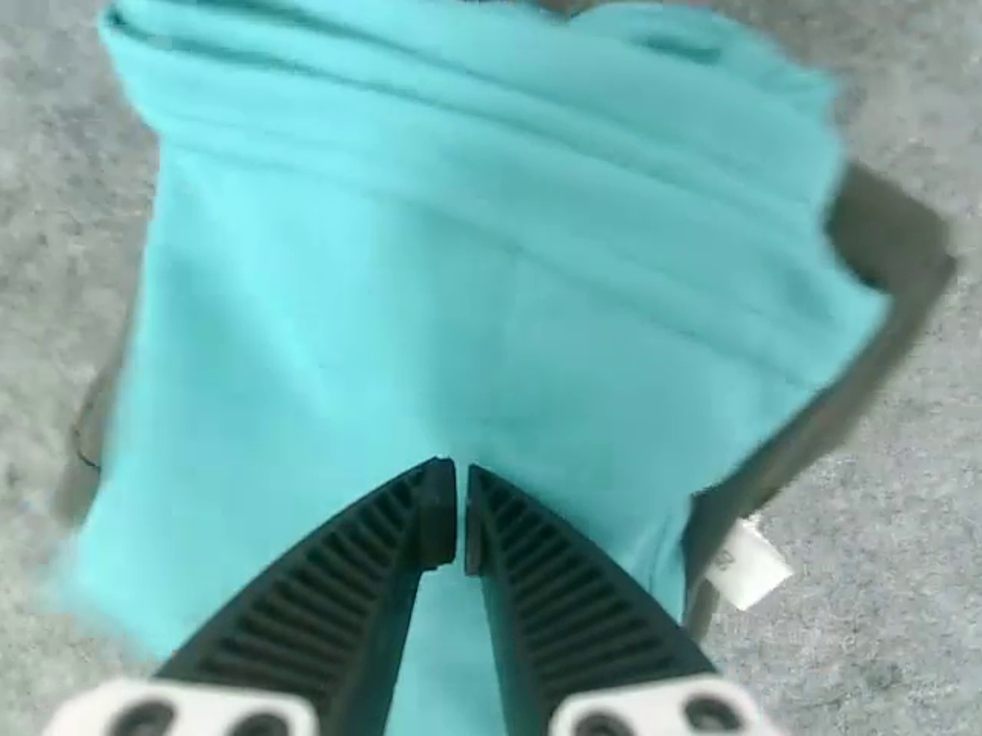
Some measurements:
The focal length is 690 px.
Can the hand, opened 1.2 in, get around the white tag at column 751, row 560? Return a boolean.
True
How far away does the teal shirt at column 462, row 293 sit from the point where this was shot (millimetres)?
The camera is 140 mm from the teal shirt at column 462, row 293.
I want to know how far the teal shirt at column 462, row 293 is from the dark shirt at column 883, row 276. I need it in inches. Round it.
They're about 3 in apart.
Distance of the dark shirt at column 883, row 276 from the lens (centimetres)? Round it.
14 cm or so.
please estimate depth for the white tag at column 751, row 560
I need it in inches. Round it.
About 6 in from the camera.
